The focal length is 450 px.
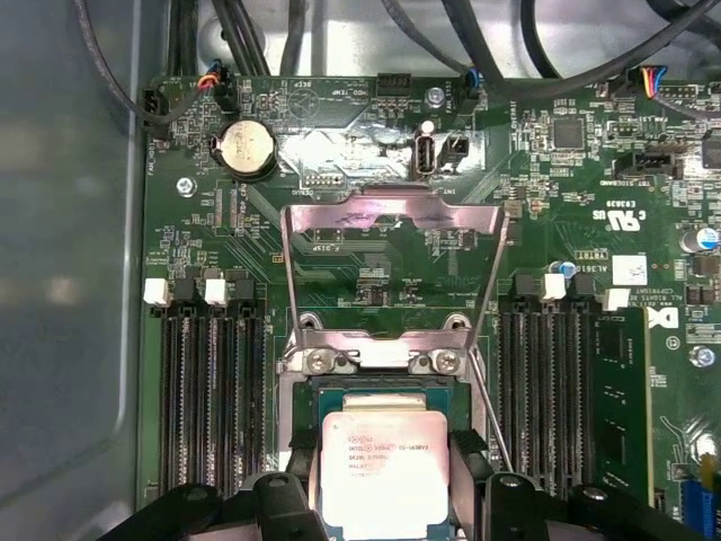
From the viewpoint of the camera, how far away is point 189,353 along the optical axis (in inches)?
6.49

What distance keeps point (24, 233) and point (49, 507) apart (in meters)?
0.076

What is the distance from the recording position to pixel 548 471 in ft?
0.540

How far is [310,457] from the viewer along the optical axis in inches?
4.91

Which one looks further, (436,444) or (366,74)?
(366,74)

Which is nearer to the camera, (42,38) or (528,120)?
(42,38)

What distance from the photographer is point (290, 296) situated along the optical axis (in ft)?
0.551

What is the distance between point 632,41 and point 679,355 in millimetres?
134

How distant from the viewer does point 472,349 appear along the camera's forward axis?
0.167 metres

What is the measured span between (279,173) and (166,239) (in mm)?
50

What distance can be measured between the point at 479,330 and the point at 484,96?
0.092m

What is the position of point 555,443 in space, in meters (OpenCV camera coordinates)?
(0.073, 0.062, 0.165)

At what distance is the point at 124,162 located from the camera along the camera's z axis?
0.162 meters

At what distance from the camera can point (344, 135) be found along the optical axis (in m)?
0.173

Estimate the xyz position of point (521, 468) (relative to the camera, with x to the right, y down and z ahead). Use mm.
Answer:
(60, 72, 165)

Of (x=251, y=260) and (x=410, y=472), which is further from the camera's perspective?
(x=251, y=260)

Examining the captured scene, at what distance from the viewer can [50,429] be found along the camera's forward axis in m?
0.123

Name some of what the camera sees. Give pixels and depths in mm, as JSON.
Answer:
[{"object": "black-framed square socket", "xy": [372, 390], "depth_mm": 154}, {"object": "green motherboard", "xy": [338, 112], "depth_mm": 174}]
